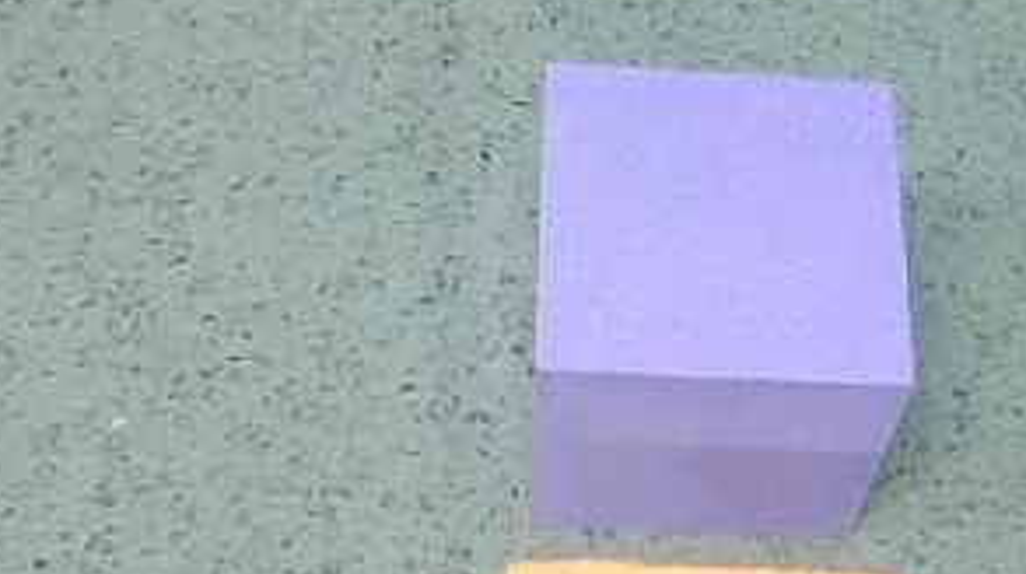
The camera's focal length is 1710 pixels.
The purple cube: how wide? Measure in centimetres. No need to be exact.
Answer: I'd say 6 centimeters.
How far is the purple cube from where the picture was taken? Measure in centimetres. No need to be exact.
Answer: The purple cube sits about 27 centimeters away.
